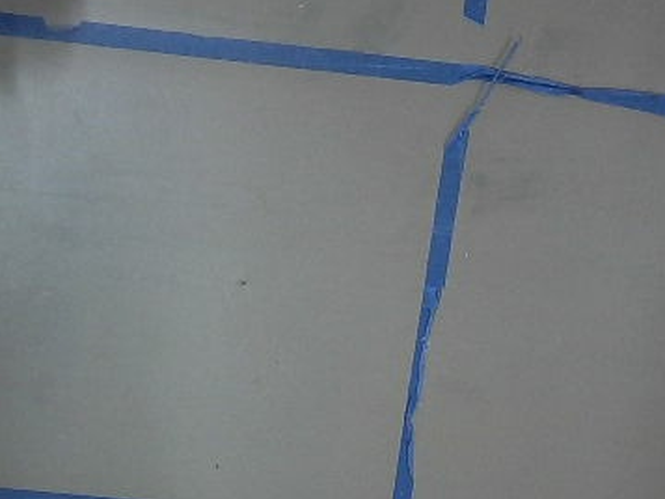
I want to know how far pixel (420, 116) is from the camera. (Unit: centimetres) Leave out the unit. 39.8
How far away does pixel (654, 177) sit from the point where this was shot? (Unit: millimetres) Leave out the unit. 404
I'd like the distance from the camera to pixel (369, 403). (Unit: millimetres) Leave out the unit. 437
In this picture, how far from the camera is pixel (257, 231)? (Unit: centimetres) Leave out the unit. 41.4
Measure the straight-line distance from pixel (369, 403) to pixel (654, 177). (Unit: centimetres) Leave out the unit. 17.7
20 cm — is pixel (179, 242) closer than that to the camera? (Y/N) N.
